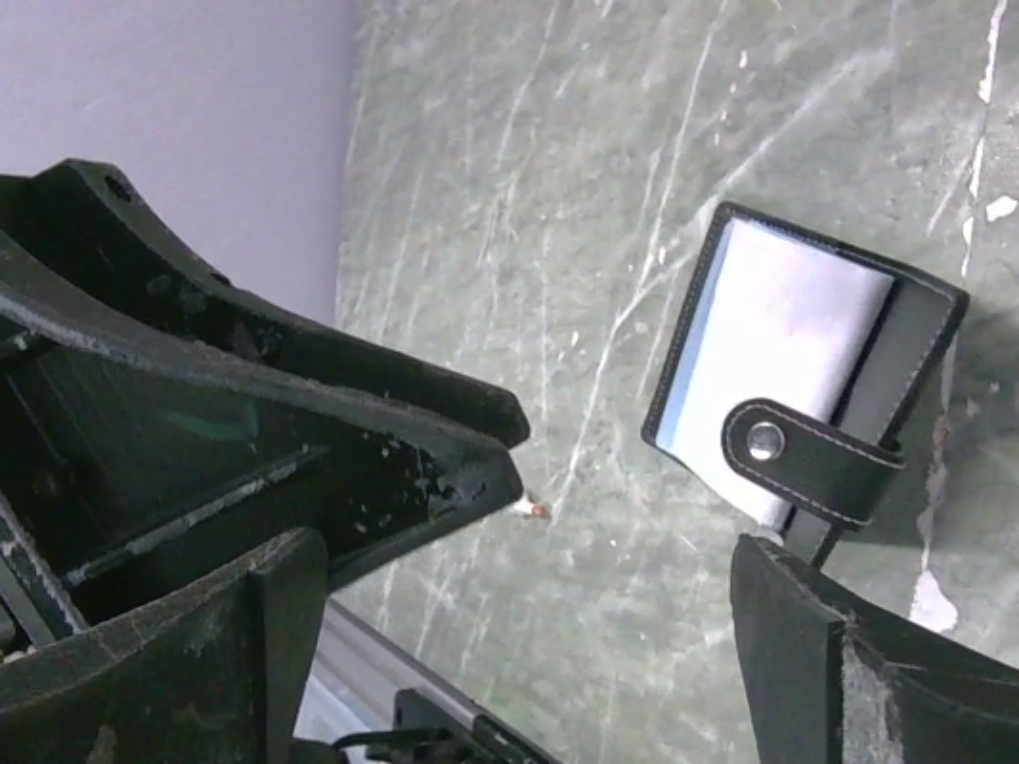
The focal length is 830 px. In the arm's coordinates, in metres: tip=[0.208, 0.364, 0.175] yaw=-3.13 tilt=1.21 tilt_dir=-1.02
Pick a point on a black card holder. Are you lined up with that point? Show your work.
Black card holder: pixel (823, 463)
Going straight down, the gripper lands at: (990, 536)
Error right in the image ≈ -0.001 m
Error up in the image ≈ 0.020 m
Image right, in the arm's axes = (cos(yaw), sin(yaw)) = (cos(-3.13), sin(-3.13)) = (-1.000, -0.012)
Image up, in the arm's axes = (-sin(yaw), cos(yaw)) = (0.012, -1.000)
Move = error right × image right + error up × image up = -0.001 × (-1.000, -0.012) + 0.020 × (0.012, -1.000) = (0.001, -0.020) m
New position = tip + move = (0.208, 0.364) + (0.001, -0.020) = (0.209, 0.344) m
Length of the move = √(0.001² + (-0.020)²) = 0.02002 m
Lined up (within 0.02 m)? 0.02002 ≥ 0.02, so no
